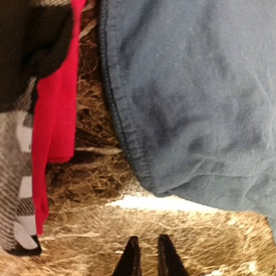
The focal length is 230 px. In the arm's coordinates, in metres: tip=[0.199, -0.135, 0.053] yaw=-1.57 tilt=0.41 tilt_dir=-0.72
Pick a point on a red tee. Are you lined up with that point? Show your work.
Red tee: pixel (56, 108)
Spot straight below the gripper: (128, 203)
Error right in the picture: about -0.034 m
Error up in the picture: about 0.060 m
Picture right, in the arm's axes = (cos(yaw), sin(yaw)) = (cos(-1.57), sin(-1.57)) = (0.001, -1.000)
Picture up, in the arm's axes = (-sin(yaw), cos(yaw)) = (1.000, 0.001)
Move = error right * picture right + error up * picture up = -0.034 * (0.001, -1.000) + 0.060 * (1.000, 0.001) = (0.060, 0.034) m
Target = tip + move = (0.199, -0.135) + (0.060, 0.034) = (0.259, -0.101) m
Length of the move = sqrt(0.060^2 + 0.034^2) = 0.069 m
Lined up (within 0.02 m)? 0.069 >= 0.02, so no
